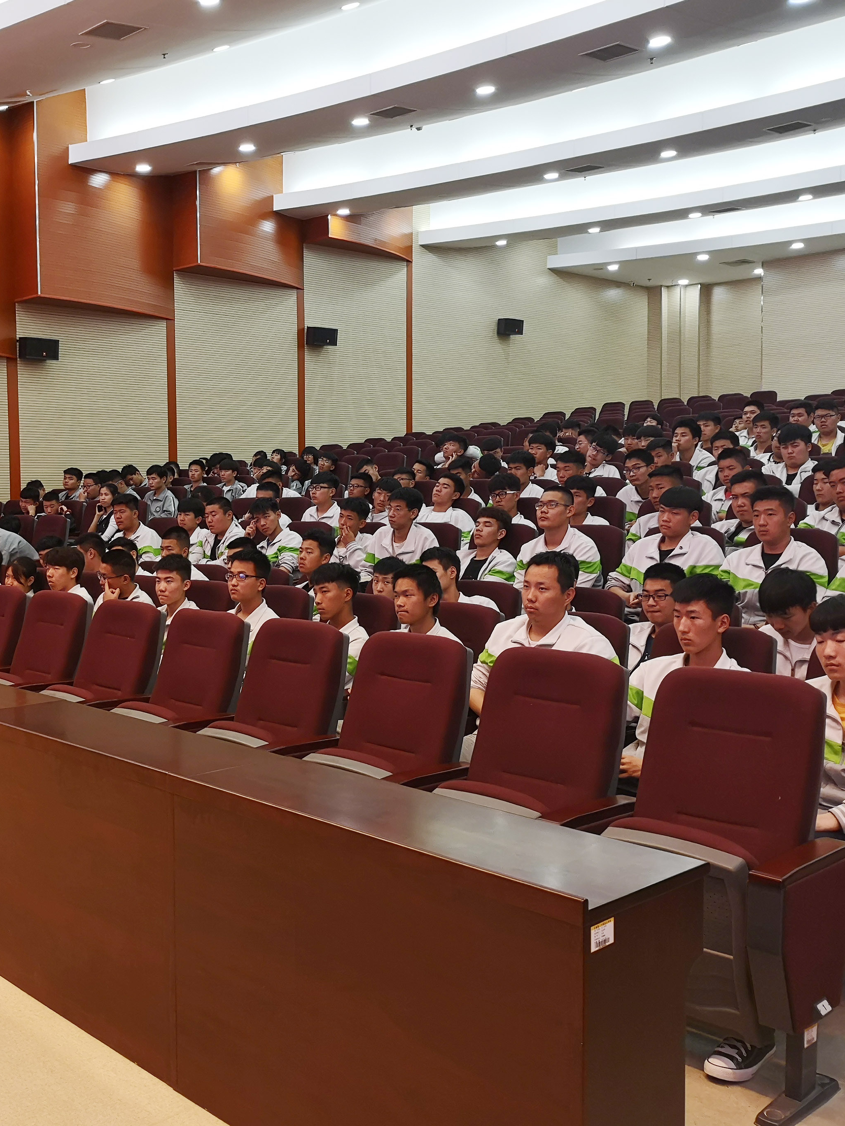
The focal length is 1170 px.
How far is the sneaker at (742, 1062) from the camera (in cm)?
305.9
